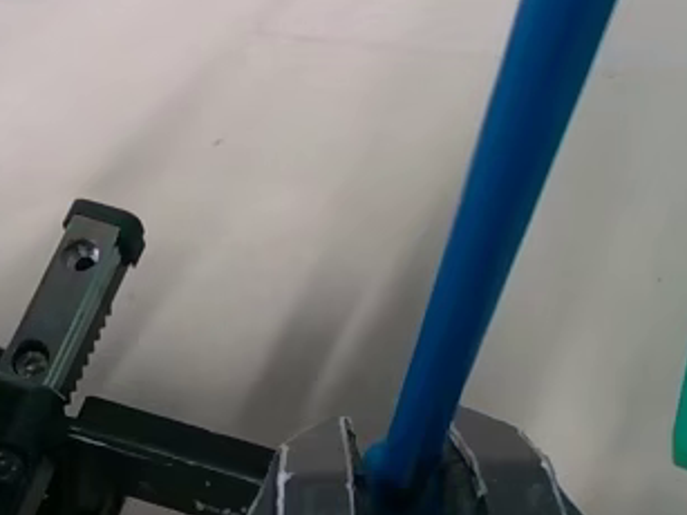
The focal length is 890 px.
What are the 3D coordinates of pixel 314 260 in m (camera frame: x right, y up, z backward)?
(-0.007, -0.001, -0.224)

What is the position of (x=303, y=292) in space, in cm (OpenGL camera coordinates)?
(-1.0, -0.9, -21.8)

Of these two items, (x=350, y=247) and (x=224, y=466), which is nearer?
(x=224, y=466)

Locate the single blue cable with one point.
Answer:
(529, 144)

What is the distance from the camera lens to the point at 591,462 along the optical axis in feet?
0.553

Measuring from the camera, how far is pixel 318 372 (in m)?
0.202

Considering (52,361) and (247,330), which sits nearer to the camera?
(52,361)

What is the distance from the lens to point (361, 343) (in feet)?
0.671

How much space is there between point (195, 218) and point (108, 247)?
8.4 centimetres

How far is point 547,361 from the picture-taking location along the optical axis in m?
0.191

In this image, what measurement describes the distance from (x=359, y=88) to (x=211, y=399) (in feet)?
0.364

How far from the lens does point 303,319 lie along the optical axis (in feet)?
0.699

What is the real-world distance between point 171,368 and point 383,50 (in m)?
0.124

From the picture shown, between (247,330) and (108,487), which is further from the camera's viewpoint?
(247,330)

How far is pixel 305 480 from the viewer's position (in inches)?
2.99

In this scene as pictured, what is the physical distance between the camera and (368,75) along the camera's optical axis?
27.2 centimetres

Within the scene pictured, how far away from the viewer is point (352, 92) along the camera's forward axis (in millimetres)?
267
